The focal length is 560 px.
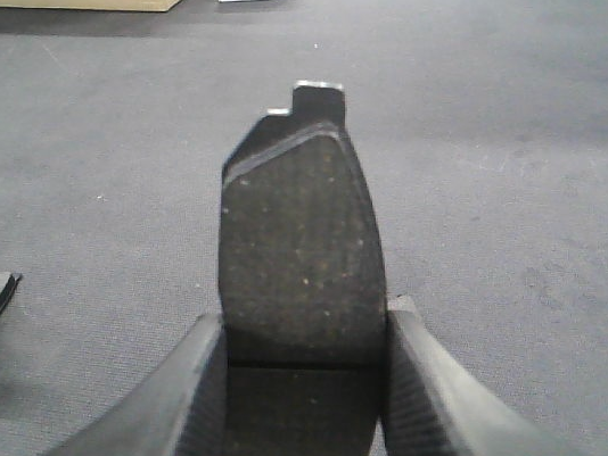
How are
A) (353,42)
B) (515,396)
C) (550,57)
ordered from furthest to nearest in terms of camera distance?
(353,42), (550,57), (515,396)

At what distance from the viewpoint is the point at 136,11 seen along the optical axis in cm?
102.1

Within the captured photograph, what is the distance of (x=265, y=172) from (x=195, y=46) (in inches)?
32.77

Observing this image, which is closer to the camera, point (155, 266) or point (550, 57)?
point (155, 266)

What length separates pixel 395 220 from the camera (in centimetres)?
52.0

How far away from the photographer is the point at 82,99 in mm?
763

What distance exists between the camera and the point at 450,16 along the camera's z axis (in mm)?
896

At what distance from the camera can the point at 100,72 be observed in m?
0.828

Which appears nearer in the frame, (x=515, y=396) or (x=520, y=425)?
(x=520, y=425)

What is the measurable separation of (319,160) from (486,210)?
0.443 metres

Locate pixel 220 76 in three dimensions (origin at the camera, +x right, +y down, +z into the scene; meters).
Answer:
(-0.118, -0.214, 0.788)

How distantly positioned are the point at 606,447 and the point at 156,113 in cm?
59.4

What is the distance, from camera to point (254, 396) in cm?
11.7

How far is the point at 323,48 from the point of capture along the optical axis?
83.9 centimetres

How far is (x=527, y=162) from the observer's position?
0.575 metres

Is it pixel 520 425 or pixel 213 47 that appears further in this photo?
pixel 213 47

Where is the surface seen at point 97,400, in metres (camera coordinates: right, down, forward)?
(-0.144, 0.121, 0.398)

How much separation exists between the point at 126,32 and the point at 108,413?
0.974 metres

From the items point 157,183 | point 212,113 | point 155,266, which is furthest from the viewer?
point 212,113

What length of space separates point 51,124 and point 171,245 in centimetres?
31.4

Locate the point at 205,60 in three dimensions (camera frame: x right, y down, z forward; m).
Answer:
(-0.146, -0.249, 0.833)

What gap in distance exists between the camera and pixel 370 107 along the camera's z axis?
0.689 m

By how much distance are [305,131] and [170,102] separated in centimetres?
66.6
